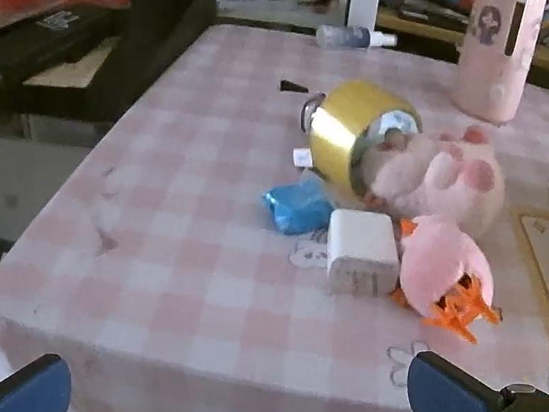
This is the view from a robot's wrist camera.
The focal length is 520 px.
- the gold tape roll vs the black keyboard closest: The gold tape roll
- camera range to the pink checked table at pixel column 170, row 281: 324 millimetres
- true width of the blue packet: 47 millimetres
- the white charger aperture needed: 45 millimetres
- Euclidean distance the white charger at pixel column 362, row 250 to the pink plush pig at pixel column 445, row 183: 80 millimetres
